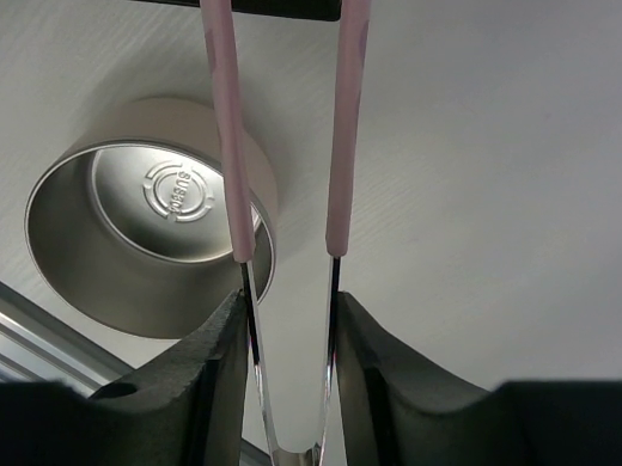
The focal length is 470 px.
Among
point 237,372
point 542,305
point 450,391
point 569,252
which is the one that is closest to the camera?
point 450,391

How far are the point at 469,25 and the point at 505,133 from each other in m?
0.063

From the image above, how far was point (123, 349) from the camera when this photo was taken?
347 millimetres

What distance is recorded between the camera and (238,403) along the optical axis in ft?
0.371

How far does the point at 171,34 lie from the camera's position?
222mm

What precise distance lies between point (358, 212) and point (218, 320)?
0.602 feet

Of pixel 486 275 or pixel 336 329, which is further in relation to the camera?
pixel 486 275

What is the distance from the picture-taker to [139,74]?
9.15 inches

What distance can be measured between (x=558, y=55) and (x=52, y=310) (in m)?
0.349

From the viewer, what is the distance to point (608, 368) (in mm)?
372

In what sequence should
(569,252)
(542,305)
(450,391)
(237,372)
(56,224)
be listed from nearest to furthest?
(450,391) → (237,372) → (56,224) → (569,252) → (542,305)

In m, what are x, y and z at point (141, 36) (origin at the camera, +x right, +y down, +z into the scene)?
(-0.082, -0.095, 0.222)

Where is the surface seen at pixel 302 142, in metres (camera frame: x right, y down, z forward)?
(-0.005, -0.049, 0.256)

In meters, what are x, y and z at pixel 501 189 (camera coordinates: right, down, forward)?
(0.111, -0.025, 0.276)

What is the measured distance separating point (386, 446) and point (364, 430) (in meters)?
0.019

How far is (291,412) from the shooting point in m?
0.397

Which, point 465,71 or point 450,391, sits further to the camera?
point 465,71

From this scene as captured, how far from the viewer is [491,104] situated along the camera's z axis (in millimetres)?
246

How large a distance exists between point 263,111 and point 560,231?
0.645 ft

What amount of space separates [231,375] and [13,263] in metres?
0.268

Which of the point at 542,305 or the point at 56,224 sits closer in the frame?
the point at 56,224

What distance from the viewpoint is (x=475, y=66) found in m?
0.235

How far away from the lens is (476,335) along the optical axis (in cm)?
34.7
